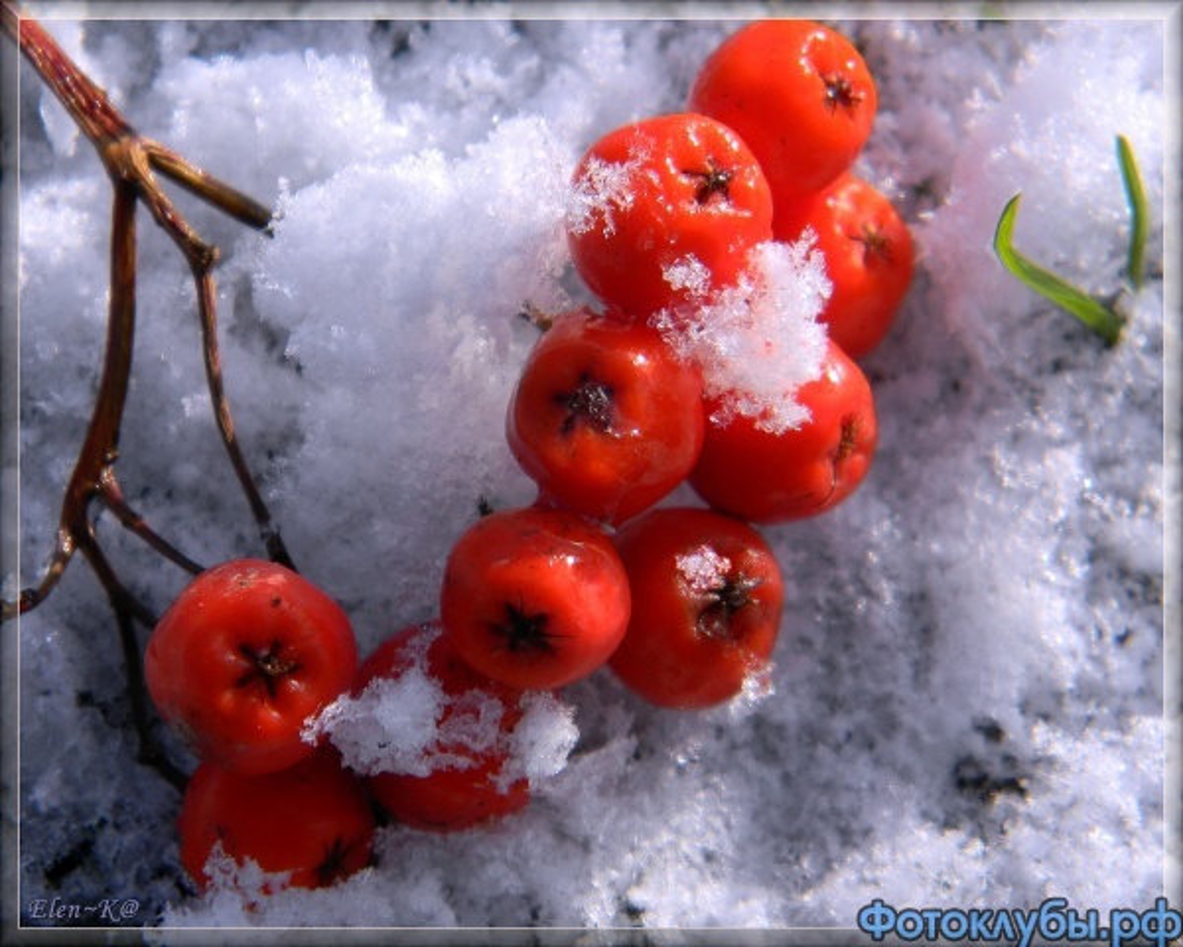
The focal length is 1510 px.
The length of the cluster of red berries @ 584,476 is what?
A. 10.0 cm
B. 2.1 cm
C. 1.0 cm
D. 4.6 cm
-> D
